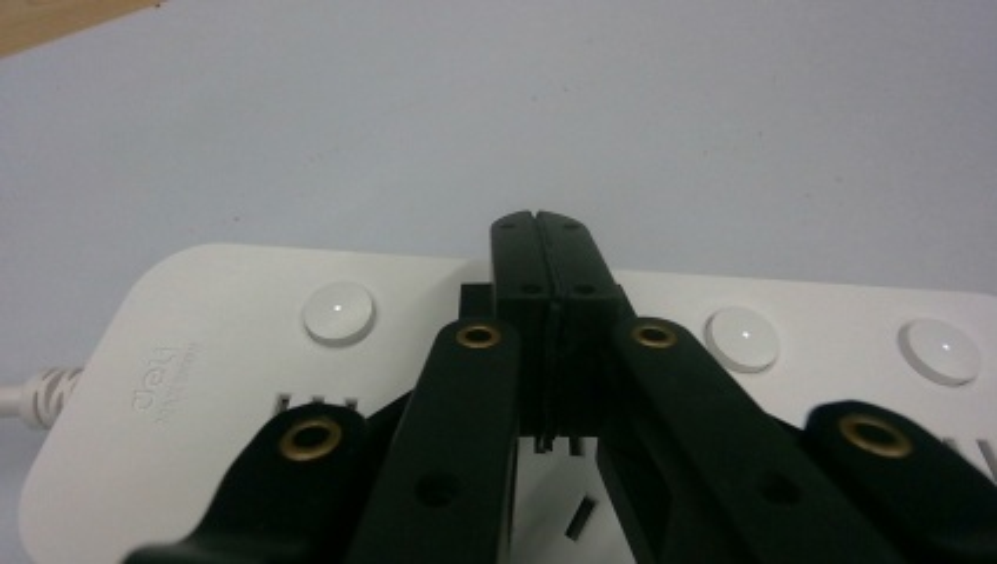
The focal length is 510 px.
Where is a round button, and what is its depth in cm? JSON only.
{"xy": [337, 313], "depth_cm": 10.6}
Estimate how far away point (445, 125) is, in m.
0.194
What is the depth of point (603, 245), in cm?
16.4
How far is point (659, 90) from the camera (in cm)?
21.0
